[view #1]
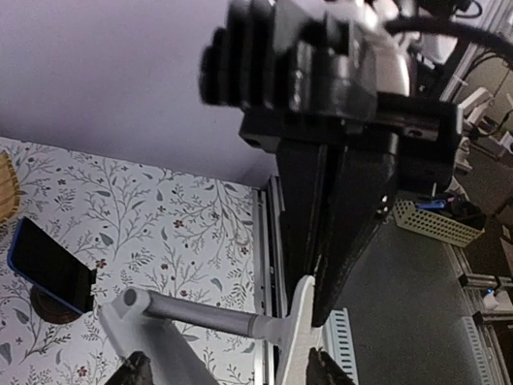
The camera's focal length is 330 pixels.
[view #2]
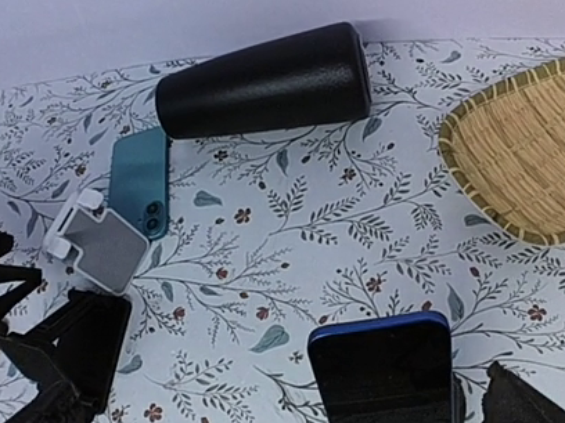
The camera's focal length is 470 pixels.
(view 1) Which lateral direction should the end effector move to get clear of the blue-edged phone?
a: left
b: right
b
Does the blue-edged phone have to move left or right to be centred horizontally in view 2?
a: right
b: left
b
